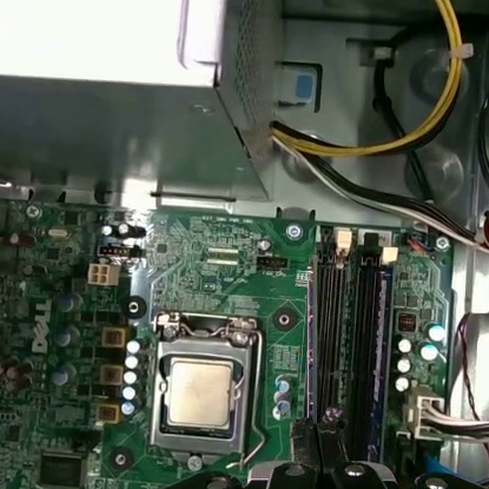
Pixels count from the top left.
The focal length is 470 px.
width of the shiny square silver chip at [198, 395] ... 3.1 cm
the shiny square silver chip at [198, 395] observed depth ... 22.4 cm
